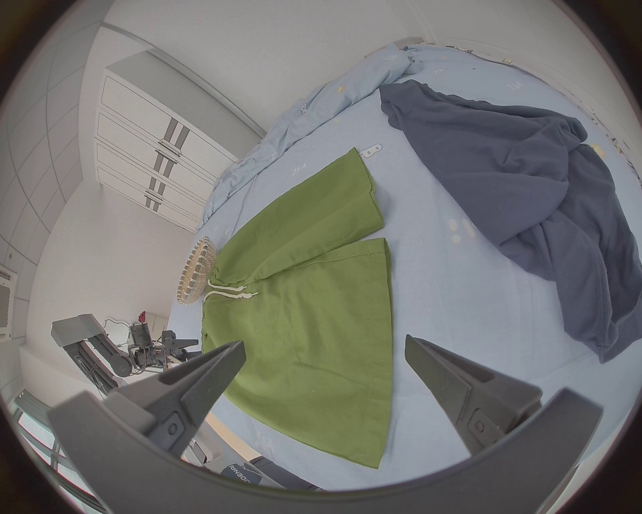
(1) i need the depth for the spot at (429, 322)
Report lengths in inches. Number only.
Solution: 6.0
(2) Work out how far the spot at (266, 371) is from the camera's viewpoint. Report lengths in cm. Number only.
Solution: 23.8
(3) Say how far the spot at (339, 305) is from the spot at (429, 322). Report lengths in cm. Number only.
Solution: 10.8
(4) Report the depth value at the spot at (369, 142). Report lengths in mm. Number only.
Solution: 331
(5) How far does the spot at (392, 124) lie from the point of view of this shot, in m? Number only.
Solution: 0.303
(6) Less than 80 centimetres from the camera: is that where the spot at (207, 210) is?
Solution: nope
